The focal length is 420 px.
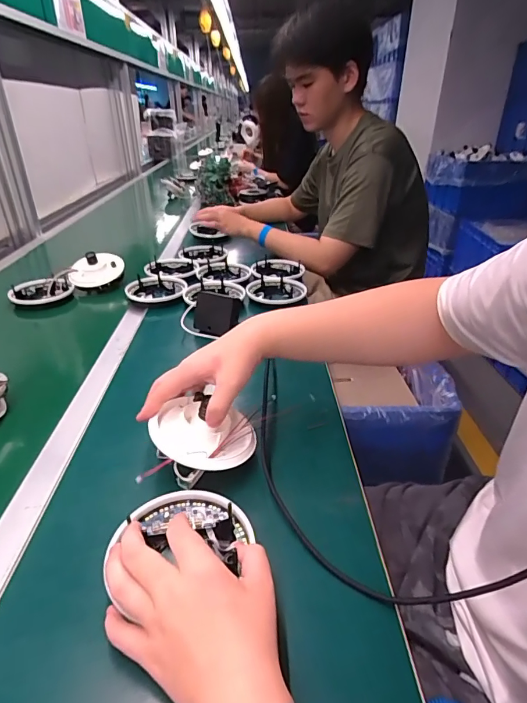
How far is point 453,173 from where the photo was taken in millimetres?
2213

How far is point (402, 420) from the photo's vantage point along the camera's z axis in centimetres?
83.6

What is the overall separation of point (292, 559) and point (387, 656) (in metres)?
0.11

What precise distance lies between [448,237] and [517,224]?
0.35 meters

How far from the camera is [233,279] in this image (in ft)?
3.15

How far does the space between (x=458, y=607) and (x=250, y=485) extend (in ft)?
0.83

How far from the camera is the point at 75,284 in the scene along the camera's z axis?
948mm

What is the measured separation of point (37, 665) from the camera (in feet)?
1.06

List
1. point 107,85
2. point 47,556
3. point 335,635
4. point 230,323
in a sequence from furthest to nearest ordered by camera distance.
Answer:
point 107,85 → point 230,323 → point 47,556 → point 335,635

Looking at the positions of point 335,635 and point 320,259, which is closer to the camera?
point 335,635

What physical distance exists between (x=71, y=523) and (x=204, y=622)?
0.21 metres

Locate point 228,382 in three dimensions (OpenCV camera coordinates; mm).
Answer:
(-39, 34, 459)

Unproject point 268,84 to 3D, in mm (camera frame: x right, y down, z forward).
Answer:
(24, -1321, 2068)

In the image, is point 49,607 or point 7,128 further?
point 7,128

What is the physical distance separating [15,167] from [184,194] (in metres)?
0.71

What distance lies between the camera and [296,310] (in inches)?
19.96

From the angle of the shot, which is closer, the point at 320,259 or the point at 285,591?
the point at 285,591

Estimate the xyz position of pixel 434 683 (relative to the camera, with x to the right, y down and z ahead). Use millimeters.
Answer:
(172, 334, 421)

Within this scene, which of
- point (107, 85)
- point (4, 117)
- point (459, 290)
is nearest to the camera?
point (459, 290)

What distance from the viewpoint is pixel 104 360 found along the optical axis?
0.70 m

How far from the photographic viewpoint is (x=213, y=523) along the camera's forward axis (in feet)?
1.36

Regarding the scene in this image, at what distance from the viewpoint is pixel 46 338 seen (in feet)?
3.97

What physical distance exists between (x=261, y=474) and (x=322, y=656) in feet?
0.58
